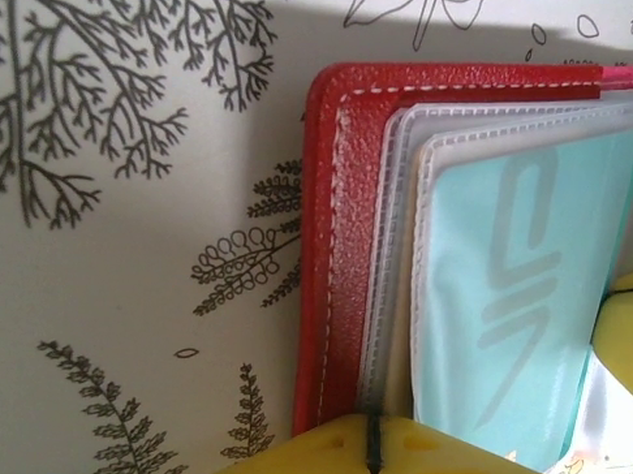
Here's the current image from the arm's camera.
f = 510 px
**How much reach is still needed along the approach axis to get level with the teal card at pixel (530,294)? (in meters)**
0.013 m

**vertical gripper-frame offset to the teal card at pixel (530,294)? (in meters)**
0.023 m up

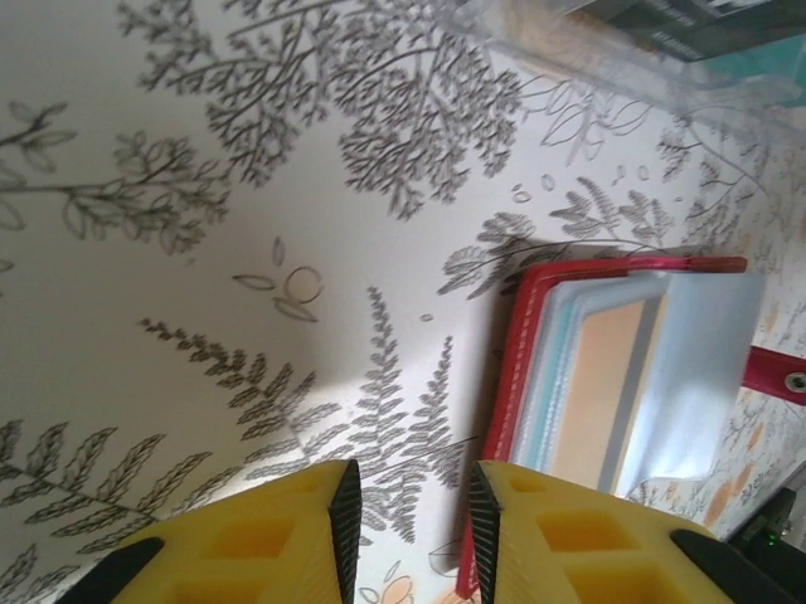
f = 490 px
**How much reach is still needed along the approach axis to get level with the card holder at pixel (537,379)? (in meters)**
0.038 m

